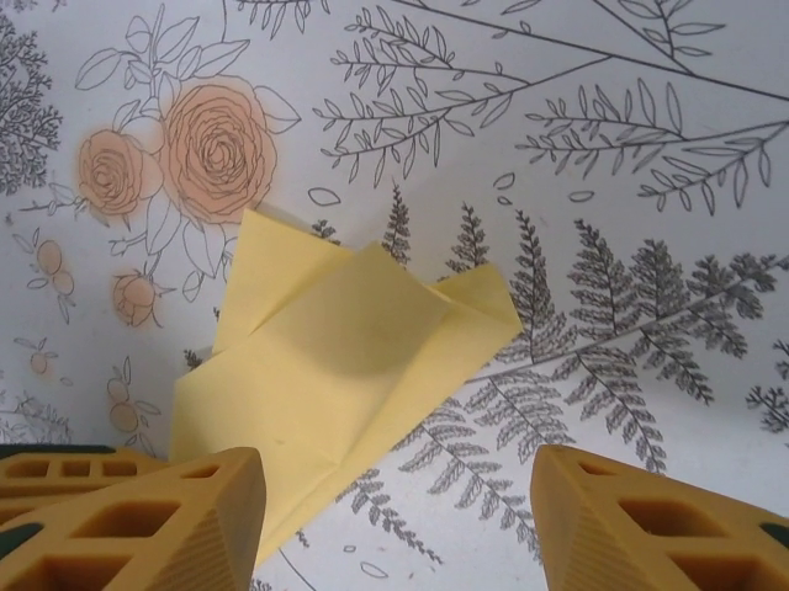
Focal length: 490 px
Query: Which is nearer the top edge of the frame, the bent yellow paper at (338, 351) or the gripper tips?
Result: the bent yellow paper at (338, 351)
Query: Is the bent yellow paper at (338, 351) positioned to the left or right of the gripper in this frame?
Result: left
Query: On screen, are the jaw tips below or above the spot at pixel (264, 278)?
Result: below
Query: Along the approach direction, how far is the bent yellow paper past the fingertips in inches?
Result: 1.6 in
